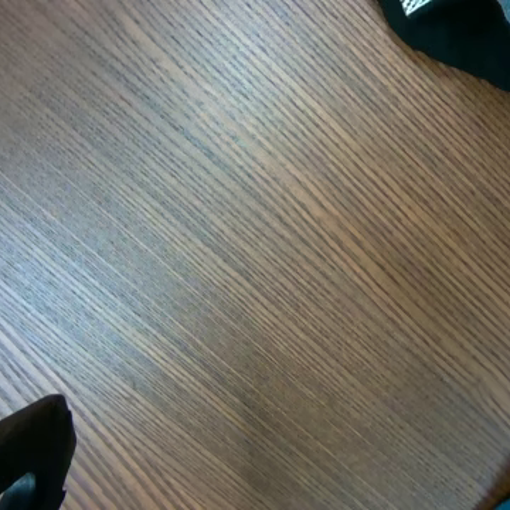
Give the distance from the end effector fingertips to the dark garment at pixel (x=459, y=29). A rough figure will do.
0.14m.
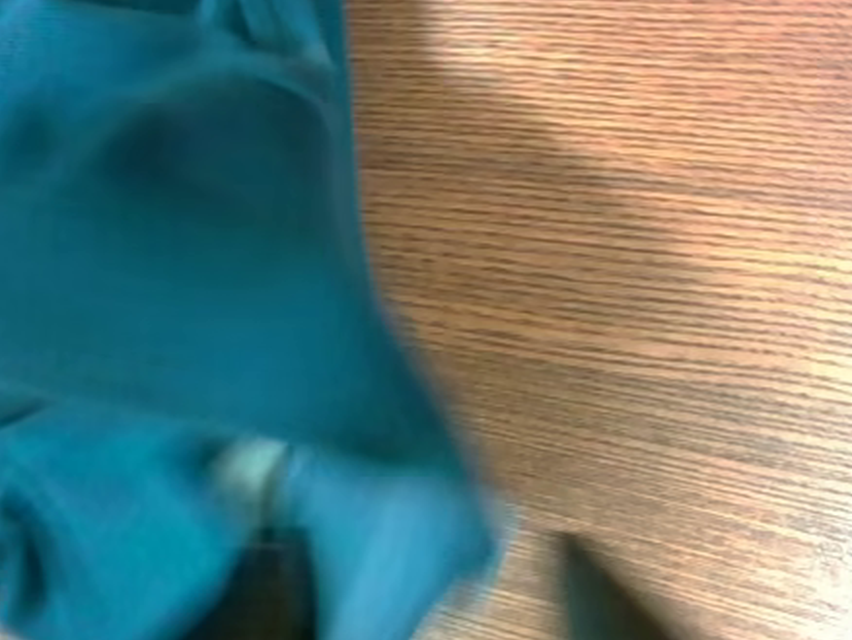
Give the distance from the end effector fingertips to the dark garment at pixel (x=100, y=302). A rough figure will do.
0.15m.
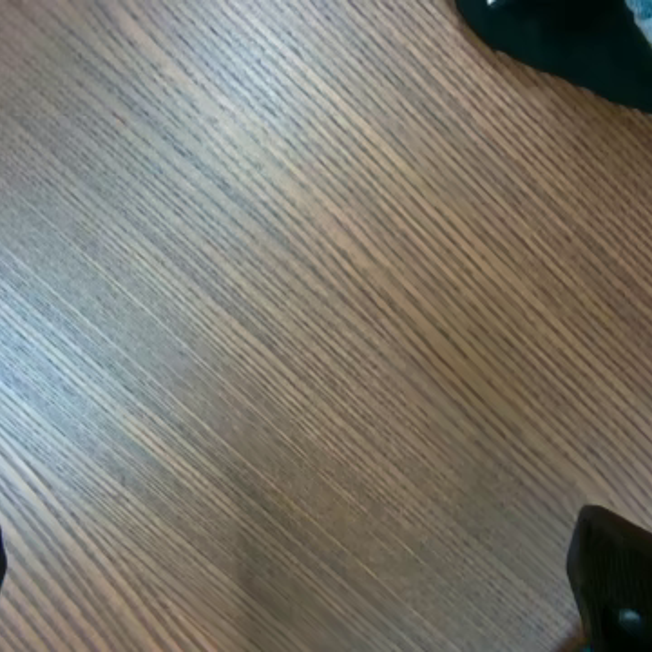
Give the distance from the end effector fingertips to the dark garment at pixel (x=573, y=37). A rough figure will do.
0.14m.
